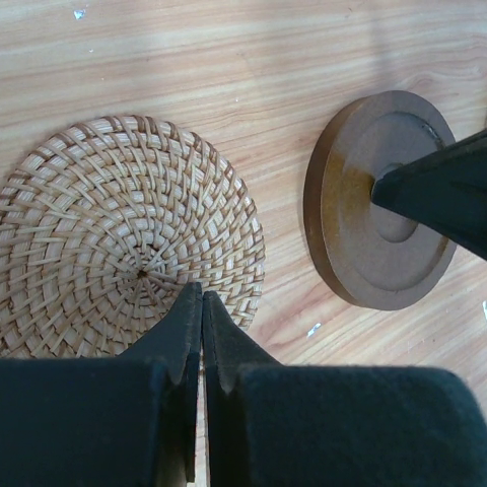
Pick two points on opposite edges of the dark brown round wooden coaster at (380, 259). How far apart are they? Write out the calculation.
Actual size ≈ 10.4 cm
Edge pixels: (378, 94), (380, 309)
Size in pixels = √((380 − 378)² + (309 − 94)²) = 215 px
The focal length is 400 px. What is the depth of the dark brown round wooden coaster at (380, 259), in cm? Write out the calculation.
Depth = focal length × actual size ÷ size in pixels = 400 × 10.4 ÷ 215 = 19.3 cm
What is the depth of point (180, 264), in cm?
15.0
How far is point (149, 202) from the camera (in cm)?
14.2
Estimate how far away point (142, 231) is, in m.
0.14
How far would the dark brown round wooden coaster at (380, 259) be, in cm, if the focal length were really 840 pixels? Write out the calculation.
Depth = focal length × actual size ÷ size in pixels = 840 × 10.4 ÷ 215 = 40.6 cm
